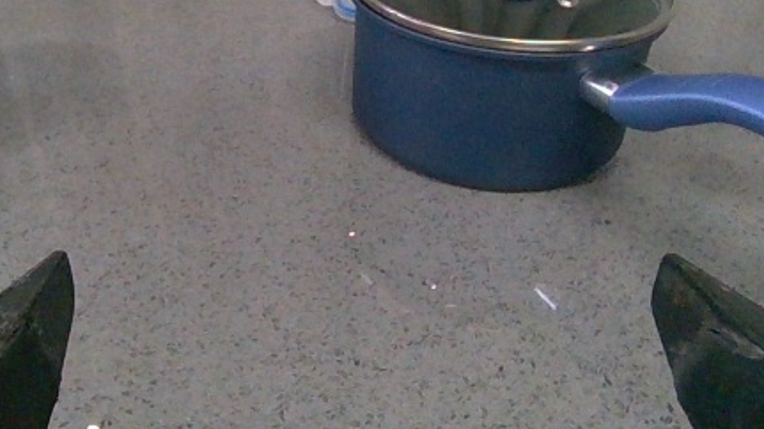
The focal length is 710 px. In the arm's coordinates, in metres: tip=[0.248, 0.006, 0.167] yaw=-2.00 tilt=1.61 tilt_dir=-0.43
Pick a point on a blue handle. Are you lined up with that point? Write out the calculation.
Blue handle: at (741, 116)
Going straight down, the gripper lands: below the picture
Error right in the picture ≈ 0.157 m
Error up in the picture ≈ 0.153 m
Picture right, in the arm's axes = (cos(yaw), sin(yaw)) = (cos(-2.00), sin(-2.00)) = (-0.416, -0.909)
Picture up, in the arm's axes = (-sin(yaw), cos(yaw)) = (0.909, -0.416)
Move = error right × picture right + error up × picture up = 0.157 × (-0.416, -0.909) + 0.153 × (0.909, -0.416) = (0.074, -0.206) m
New position = tip + move = (0.248, 0.006) + (0.074, -0.206) = (0.322, -0.200) m
Length of the move = √(0.074² + (-0.206)²) = 0.219 m
Lined up (within 0.02 m)? 0.219 ≥ 0.02, so no
